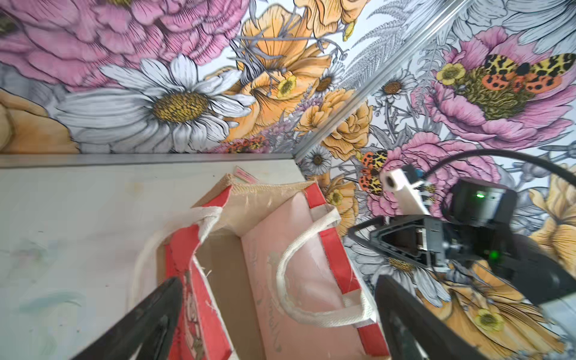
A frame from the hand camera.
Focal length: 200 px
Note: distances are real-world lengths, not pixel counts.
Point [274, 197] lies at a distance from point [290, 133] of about 17.8 inches.
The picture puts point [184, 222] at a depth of 8.1 inches.
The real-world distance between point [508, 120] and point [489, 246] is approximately 17.2 inches.
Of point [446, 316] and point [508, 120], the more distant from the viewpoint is point [446, 316].
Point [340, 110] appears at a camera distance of 30.6 inches.
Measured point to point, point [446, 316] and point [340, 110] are 29.1 inches apart.
